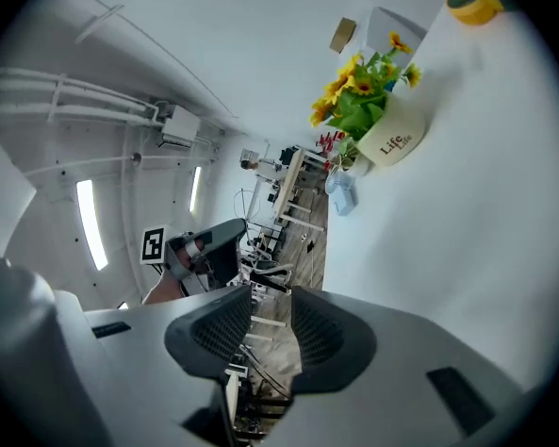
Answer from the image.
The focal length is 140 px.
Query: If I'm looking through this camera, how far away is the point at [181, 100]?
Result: ~179 cm
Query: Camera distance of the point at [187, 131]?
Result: ~217 cm
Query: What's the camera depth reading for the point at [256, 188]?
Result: ~473 cm
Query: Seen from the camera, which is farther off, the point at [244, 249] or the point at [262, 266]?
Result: the point at [244, 249]
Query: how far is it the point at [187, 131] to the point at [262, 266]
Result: ~308 cm
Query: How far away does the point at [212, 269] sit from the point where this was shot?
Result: ~22 cm
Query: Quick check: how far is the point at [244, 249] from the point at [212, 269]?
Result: ~525 cm
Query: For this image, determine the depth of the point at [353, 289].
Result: ~23 cm
